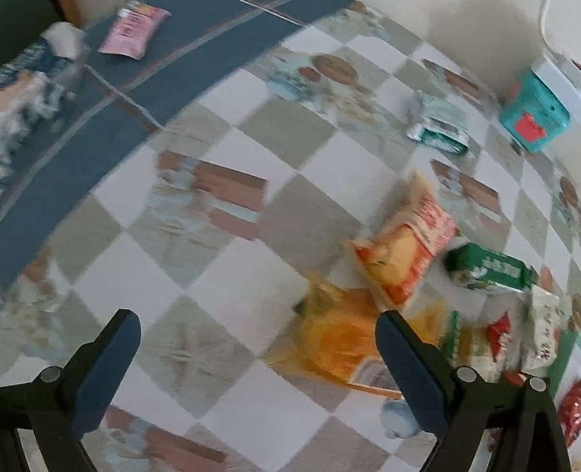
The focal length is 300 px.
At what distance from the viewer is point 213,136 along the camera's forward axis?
0.228 meters

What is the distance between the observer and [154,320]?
17.8 centimetres

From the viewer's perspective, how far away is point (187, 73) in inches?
9.82

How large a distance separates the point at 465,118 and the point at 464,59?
0.576ft

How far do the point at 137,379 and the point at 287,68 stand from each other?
0.307 meters

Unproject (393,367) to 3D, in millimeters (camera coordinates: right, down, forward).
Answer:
(38, 46, 92)

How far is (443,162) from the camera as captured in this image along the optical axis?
25.6 centimetres

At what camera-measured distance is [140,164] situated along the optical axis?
21.2 centimetres

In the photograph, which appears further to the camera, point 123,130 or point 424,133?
point 424,133

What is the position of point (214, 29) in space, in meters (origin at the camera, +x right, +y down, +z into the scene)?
(-0.083, -0.246, 0.279)

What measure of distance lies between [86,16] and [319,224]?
142.9 cm

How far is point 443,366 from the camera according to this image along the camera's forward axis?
0.244 ft

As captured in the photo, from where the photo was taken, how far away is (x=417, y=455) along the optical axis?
17.0 centimetres

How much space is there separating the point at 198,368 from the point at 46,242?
161mm

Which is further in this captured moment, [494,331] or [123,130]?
[123,130]

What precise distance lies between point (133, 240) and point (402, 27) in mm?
438

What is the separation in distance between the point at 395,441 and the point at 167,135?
0.308m

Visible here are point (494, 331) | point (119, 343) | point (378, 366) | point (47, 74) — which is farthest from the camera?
point (47, 74)

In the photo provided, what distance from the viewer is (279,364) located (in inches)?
7.17

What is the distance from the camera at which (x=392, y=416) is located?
0.179 metres

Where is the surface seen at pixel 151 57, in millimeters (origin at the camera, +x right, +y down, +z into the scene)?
(-147, -197, 253)

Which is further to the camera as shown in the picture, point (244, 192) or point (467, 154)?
point (467, 154)

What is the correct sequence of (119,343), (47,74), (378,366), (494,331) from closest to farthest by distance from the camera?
(119,343)
(378,366)
(494,331)
(47,74)
